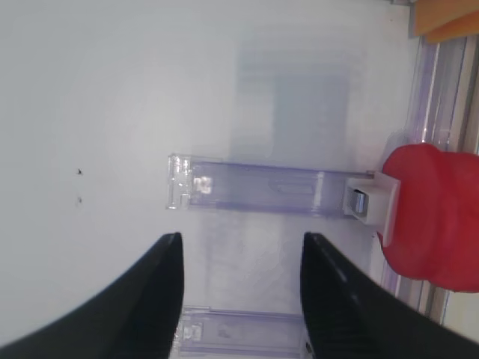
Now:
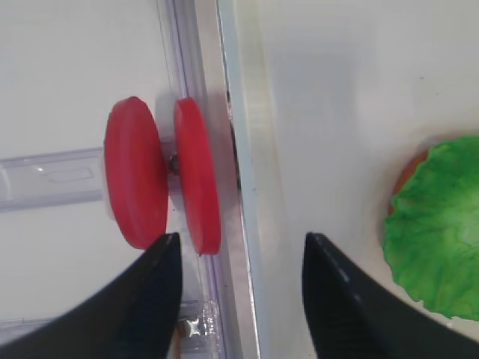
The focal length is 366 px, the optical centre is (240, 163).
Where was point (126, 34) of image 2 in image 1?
[381, 78]
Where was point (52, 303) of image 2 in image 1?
[243, 298]
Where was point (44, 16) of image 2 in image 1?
[315, 48]
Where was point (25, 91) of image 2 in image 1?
[278, 108]
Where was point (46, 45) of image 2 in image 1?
[309, 73]
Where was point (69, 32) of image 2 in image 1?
[332, 66]
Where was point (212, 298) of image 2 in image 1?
hidden
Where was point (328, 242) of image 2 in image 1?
on the gripper
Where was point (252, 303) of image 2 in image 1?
hidden
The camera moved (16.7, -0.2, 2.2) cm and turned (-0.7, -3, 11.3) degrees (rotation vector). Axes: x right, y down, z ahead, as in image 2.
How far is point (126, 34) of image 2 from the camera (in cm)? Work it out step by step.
Same point in image 1: (381, 78)
Lens distortion: small
Corrected for the turn = (381, 78) rotated by (0.7, 3, -11.3) degrees = (383, 43)
Parallax in x = 383 - 126 = 257 px
Pixels from centre = 383 - 240 = 143 px
Depth = (focal length × move right - pixels from centre × move ahead) / parallax = (366 × 16.7 - 143 × 2.2) / 257 = (6112.2 - 314.6) / 257 = 5797.6 / 257 = 22.6 cm
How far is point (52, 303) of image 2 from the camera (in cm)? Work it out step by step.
Same point in image 1: (243, 298)
Lens distortion: small
Corrected for the turn = (243, 298) rotated by (0.7, 3, -11.3) degrees = (288, 288)
Parallax in x = 288 - 52 = 236 px
Pixels from centre = 288 - 240 = 48 px
Depth = (focal length × move right - pixels from centre × move ahead) / parallax = (366 × 16.7 - 48 × 2.2) / 236 = (6112.2 - 105.6) / 236 = 6006.6 / 236 = 25.5 cm
